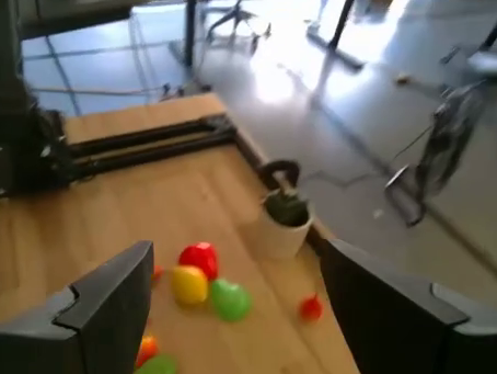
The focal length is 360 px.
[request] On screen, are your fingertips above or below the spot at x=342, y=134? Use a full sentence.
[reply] The fingertips appear below the spot at x=342, y=134 in the photo.
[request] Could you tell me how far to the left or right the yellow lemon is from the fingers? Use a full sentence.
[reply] I need to move sideways to line up with the yellow lemon, and the move is 3.7 centimetres left.
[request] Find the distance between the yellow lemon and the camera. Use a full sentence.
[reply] The distance between the lens and the yellow lemon is 45.4 centimetres.
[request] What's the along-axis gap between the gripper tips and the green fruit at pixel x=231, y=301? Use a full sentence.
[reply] In the pointing direction, the distance still to close between the jaws and the green fruit at pixel x=231, y=301 is 28.3 centimetres.
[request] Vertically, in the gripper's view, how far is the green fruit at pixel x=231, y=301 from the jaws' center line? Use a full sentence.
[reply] The end-effector-frame vertical offset from the gripper line to the green fruit at pixel x=231, y=301 comes out to 23.8 centimetres down.
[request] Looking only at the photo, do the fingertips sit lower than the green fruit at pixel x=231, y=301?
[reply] No.
